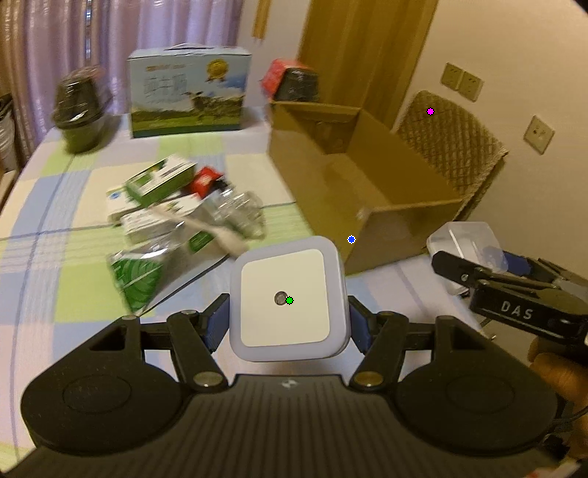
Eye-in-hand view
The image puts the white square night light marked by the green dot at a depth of 133 mm.
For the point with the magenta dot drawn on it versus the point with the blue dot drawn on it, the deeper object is the point with the magenta dot drawn on it.
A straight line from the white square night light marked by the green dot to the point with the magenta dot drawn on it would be 967 mm long.
